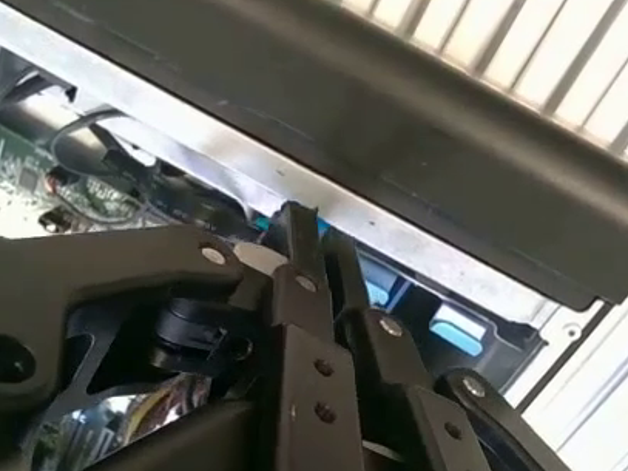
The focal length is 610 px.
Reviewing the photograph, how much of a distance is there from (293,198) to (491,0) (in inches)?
7.15

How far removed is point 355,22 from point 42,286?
10.9 cm

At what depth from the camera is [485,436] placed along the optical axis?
11.1 centimetres

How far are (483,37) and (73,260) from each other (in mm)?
257

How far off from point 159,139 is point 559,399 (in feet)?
0.89

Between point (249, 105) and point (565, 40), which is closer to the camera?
point (249, 105)

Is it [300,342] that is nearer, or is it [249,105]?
[300,342]

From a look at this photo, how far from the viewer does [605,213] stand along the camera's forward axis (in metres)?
0.16

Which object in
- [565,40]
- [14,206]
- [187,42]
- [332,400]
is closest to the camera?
[332,400]

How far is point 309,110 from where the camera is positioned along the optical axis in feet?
0.52

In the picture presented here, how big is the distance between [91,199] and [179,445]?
0.969 ft

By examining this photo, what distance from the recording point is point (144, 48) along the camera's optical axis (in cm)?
16.0

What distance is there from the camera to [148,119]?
0.549 feet

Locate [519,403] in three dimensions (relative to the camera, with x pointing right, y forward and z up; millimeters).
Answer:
(59, 176, -49)

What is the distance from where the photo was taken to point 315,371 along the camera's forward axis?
9.2 cm

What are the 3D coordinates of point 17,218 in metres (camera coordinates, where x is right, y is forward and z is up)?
(-0.177, 0.358, 0.010)

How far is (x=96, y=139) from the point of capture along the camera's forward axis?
0.34 metres

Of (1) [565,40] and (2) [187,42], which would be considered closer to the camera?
(2) [187,42]

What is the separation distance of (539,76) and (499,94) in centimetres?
15.7

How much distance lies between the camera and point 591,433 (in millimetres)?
359

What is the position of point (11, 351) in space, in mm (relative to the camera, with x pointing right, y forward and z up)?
(-37, 72, -14)

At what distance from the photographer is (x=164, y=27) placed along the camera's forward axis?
0.517 ft

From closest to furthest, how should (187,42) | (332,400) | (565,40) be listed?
1. (332,400)
2. (187,42)
3. (565,40)
